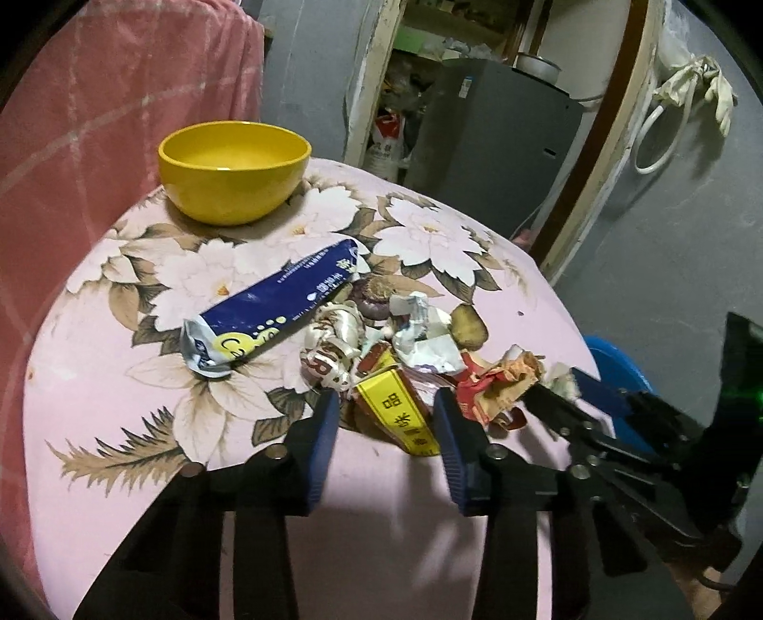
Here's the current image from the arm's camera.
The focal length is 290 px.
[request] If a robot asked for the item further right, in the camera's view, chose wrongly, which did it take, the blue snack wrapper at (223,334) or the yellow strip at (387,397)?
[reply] the blue snack wrapper
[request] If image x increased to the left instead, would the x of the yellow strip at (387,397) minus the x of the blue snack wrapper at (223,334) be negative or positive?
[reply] negative
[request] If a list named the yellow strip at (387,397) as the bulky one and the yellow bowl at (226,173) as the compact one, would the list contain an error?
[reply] yes
